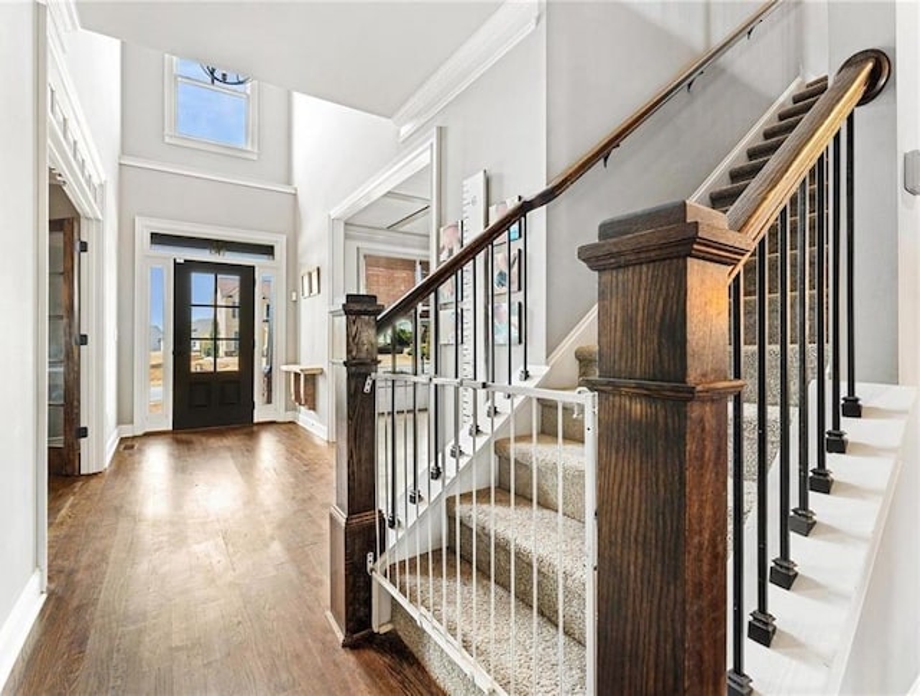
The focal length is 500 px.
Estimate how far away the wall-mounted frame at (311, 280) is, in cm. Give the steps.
Opposite edges: (310, 269), (310, 297)
True size ≈ 32.0 cm
Size in pixels = 297 − 269 = 28 px
Depth = focal length × true size / size in pixels = 500 × 32.0 / 28 = 571.4 cm
